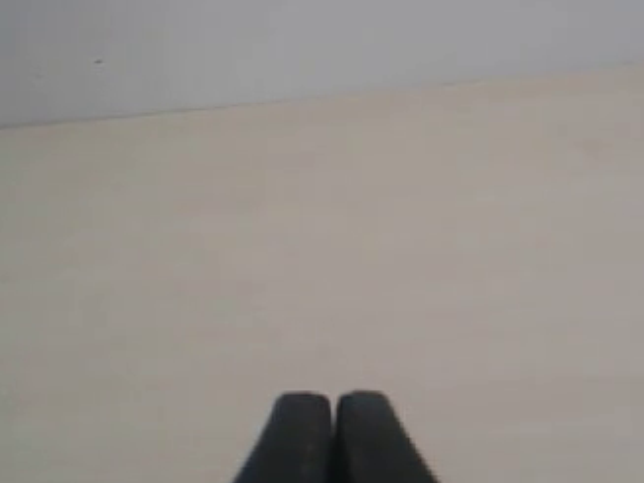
The camera sees pixel (402, 294) at a depth of 507 millimeters.
Pixel (138, 227) sits 584 millimeters from the camera.
distance from pixel (257, 312) to pixel (138, 227) is roughly 120 millimeters
Along the camera's viewing axis, pixel (113, 440) is 430 millimeters out.
Comparing how far pixel (257, 312) and pixel (611, 182) are from the camera, the farther is pixel (611, 182).
Pixel (611, 182) and pixel (402, 294) sit about 171 millimeters from each other.
From the lens, pixel (4, 200) is about 623 millimeters away.
